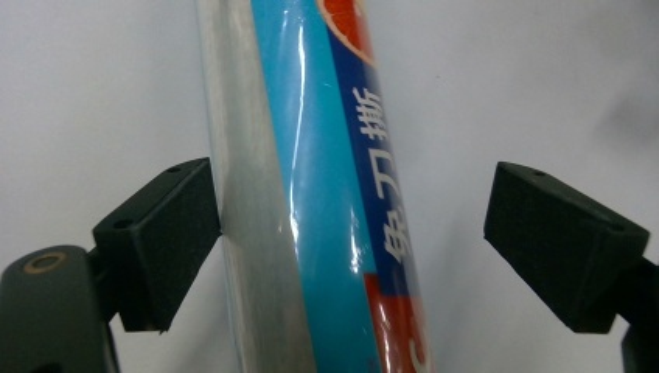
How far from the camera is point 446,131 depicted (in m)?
0.151

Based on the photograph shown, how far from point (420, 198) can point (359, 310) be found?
2.97 inches

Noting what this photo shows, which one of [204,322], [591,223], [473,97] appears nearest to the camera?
[591,223]

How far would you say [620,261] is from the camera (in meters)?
0.064

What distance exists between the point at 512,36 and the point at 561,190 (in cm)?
12.0

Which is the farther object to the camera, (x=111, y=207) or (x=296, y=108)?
(x=111, y=207)

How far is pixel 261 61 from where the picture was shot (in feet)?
0.306

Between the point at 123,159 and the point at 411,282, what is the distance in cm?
12.4

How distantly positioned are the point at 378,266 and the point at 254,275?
0.032 m

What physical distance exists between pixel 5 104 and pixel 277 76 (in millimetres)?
128

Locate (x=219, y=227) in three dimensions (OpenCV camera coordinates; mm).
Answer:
(-31, 12, 96)

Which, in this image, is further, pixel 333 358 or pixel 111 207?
pixel 111 207

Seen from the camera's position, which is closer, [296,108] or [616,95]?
[296,108]

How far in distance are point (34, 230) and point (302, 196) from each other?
0.394 ft

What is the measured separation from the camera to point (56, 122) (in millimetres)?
139

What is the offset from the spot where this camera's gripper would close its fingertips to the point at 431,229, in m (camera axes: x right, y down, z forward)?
(0.033, 0.016, 0.032)

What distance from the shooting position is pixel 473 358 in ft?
0.449

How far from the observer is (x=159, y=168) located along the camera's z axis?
14.0cm

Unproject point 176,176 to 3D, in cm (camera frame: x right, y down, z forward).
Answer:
(-3.8, -0.3, 8.3)

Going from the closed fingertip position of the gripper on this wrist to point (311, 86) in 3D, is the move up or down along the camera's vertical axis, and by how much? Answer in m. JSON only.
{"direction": "up", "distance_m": 0.029}

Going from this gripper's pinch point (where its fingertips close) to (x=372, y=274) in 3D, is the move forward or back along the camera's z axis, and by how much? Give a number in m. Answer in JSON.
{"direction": "back", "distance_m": 0.028}

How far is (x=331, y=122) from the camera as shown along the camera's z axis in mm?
89

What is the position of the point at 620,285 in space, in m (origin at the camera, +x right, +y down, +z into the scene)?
(0.056, 0.019, 0.065)

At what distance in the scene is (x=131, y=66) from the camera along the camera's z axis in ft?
0.476

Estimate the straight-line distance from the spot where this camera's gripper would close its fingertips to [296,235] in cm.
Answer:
3.4

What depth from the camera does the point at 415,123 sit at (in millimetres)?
150

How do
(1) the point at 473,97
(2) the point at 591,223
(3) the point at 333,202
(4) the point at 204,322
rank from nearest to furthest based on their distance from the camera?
(2) the point at 591,223
(3) the point at 333,202
(4) the point at 204,322
(1) the point at 473,97
